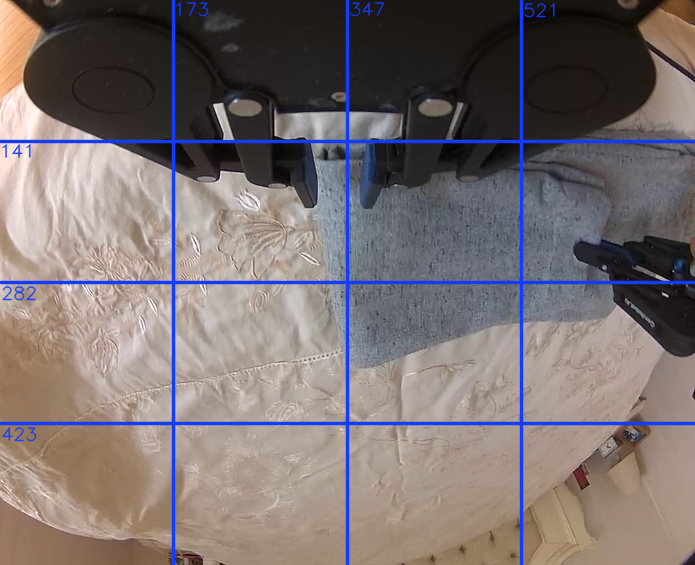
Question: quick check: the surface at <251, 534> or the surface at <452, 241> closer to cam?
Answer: The surface at <452, 241>, it seems.

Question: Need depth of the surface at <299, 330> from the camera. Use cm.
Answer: Around 28.4 cm.

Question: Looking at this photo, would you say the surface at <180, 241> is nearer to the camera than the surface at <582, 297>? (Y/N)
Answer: Y

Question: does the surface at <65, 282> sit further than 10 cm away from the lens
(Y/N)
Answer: Y

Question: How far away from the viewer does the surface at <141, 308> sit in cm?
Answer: 24.9 cm or so.

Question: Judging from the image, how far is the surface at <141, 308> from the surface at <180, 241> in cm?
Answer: Straight line: 8.2 cm.

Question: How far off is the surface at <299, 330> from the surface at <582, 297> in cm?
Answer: roughly 30.2 cm

